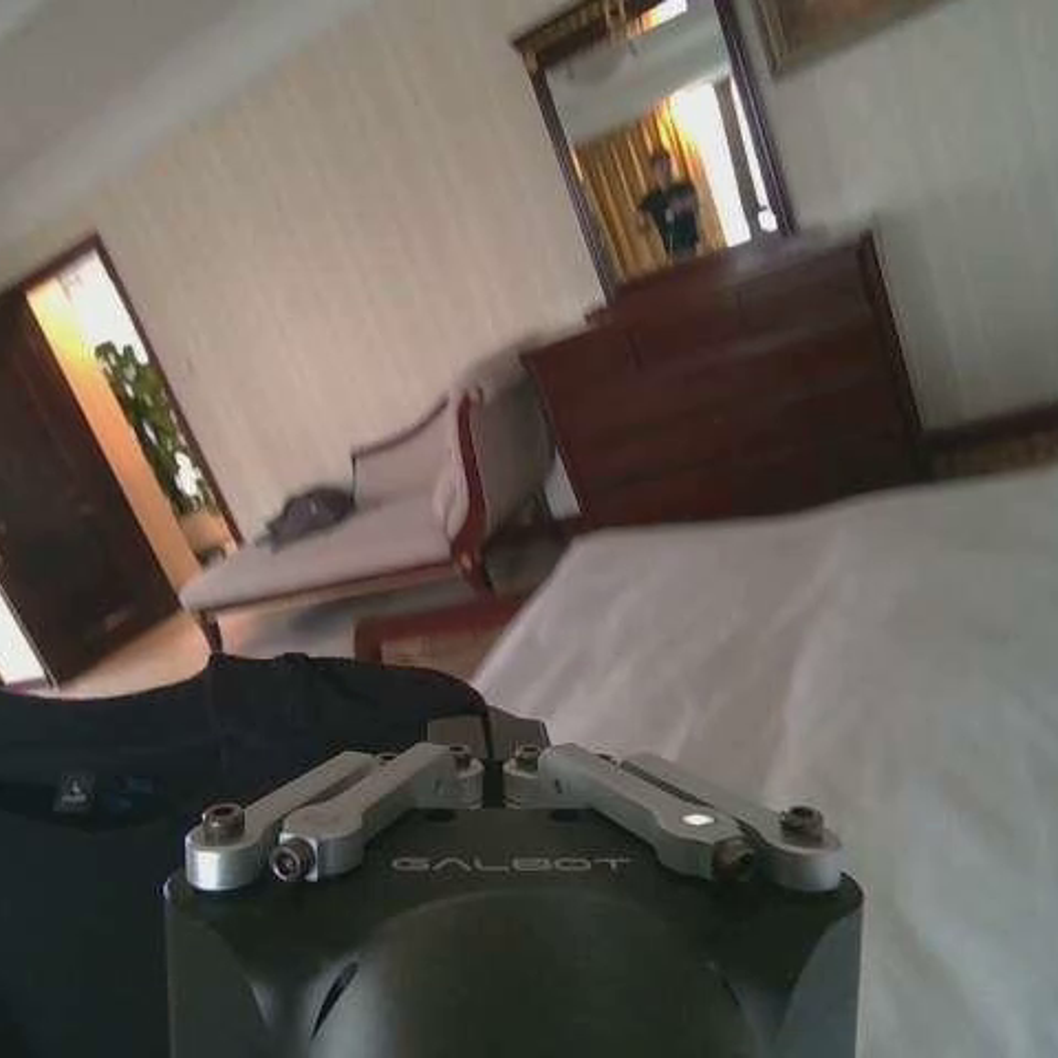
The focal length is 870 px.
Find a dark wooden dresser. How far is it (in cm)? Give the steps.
Pixel: (737, 386)
Edge pixels: (556, 432), (898, 346)
Span in pixels = √((898 - 556)² + (432 - 346)²) = 353 px
True span ≈ 108.3 cm
Depth = focal length · true span / span in pixels = 870 · 108.3 / 353 = 266.9 cm
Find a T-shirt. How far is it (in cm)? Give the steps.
Pixel: (677, 230)
Edge pixels: (663, 191), (683, 251)
Span in pixels = √((683 - 663)² + (251 - 191)²) = 63 px
True span ≈ 21.8 cm
Depth = focal length · true span / span in pixels = 870 · 21.8 / 63 = 301.0 cm
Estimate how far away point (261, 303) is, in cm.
392.9
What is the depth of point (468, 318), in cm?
351.8
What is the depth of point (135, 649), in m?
4.689
